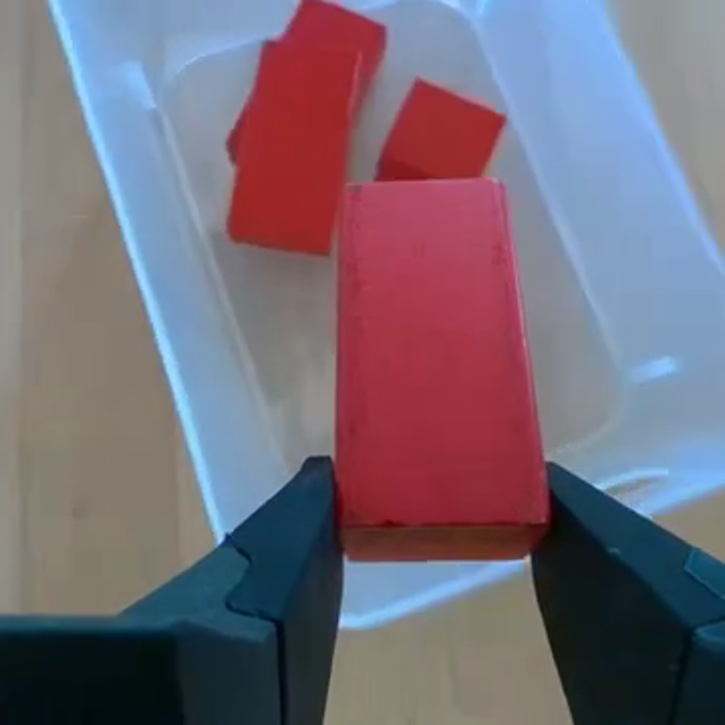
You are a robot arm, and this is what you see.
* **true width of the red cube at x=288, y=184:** 3.0 centimetres
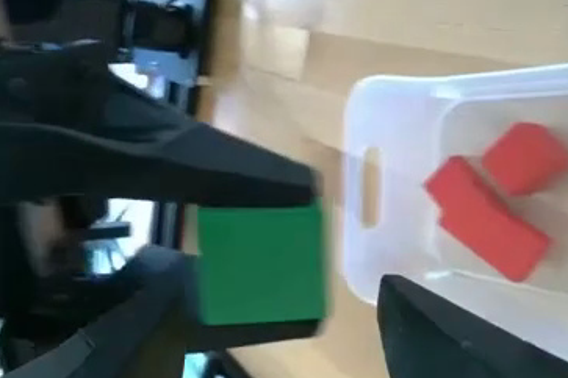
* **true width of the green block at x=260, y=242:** 3.0 centimetres
